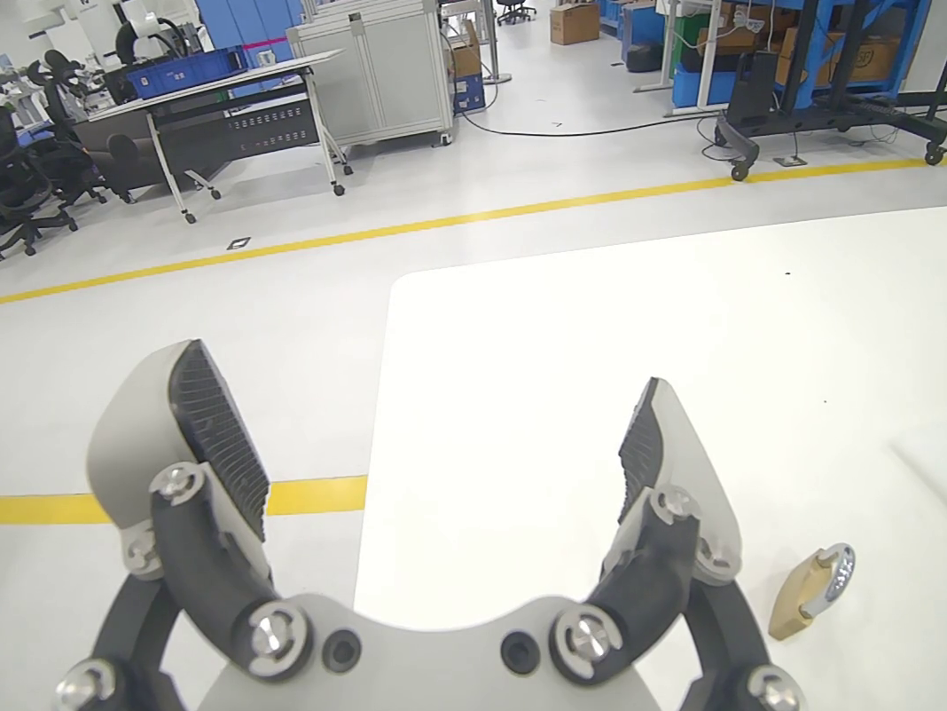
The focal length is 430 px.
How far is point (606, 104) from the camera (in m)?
3.008
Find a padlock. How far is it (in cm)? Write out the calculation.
Pixel: (810, 589)
Edges: (791, 571), (827, 608)
Size in pixels = √((827 − 791)² + (608 − 571)²) = 52 px
Actual size ≈ 2.7 cm
Depth = focal length × actual size / size in pixels = 430 × 2.7 / 52 = 22.3 cm
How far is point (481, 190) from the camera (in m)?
2.336
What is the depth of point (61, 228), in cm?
324.3
